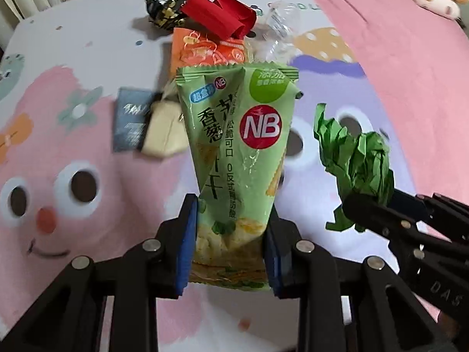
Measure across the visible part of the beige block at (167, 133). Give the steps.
True size ≈ 6.5 cm
Opposite edges: (162, 158), (176, 101)
Size in the image = √((176 − 162)² + (158 − 101)²) = 59 px
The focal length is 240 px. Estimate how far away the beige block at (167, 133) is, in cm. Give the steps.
Depth = focal length × true size ÷ size in the image = 240 × 6.5 ÷ 59 = 26.4 cm
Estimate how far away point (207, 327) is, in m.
0.191
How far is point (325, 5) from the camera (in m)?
0.619
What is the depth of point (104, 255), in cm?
21.1
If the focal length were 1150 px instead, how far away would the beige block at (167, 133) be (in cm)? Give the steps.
Depth = focal length × true size ÷ size in the image = 1150 × 6.5 ÷ 59 = 126.7 cm
